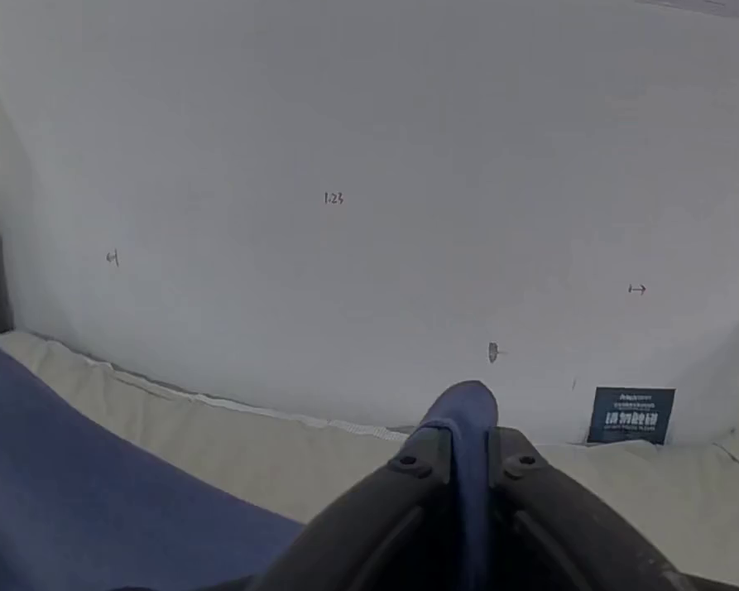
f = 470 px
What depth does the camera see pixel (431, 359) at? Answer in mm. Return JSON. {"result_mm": 967}
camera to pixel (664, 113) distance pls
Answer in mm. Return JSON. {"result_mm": 692}
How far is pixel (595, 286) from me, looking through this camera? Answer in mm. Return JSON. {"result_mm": 827}
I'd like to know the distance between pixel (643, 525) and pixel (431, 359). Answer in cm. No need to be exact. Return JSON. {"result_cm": 52}
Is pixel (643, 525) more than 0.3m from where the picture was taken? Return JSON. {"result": true}
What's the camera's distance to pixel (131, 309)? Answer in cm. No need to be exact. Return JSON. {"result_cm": 118}
